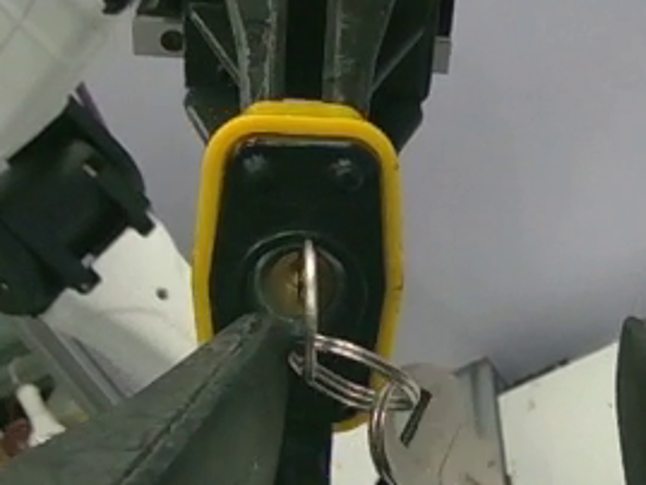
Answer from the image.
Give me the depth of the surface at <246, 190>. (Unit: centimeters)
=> 15.4
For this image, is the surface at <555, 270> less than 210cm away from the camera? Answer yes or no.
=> yes
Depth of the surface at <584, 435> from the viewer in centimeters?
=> 76.0
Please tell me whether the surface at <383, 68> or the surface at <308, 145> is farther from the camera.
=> surface at <383, 68>
